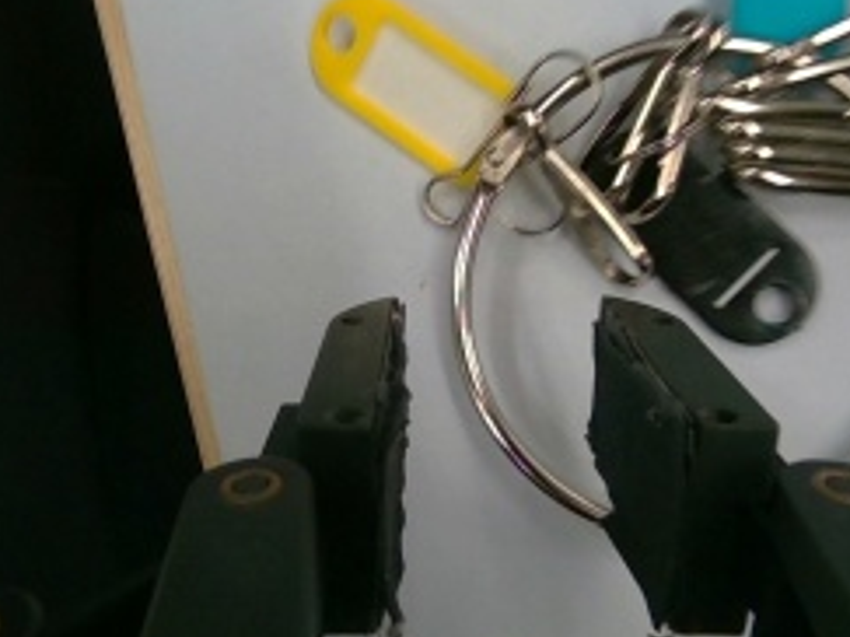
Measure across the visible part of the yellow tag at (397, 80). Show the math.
True span ≈ 2.3 cm
Edge pixels: (368, 122), (437, 25)
Span in pixels = sqrt((437 - 368)^2 + (122 - 25)^2) = 119 px
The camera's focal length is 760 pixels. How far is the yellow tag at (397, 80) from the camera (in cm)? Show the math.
Distance = focal length * true span / span in pixels = 760 * 2.3 / 119 = 14.7 cm
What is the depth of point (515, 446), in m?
0.140
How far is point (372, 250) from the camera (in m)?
0.149
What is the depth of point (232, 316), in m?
0.151
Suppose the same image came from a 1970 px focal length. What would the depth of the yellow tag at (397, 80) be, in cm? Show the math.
Distance = focal length * true span / span in pixels = 1970 * 2.3 / 119 = 38.1 cm
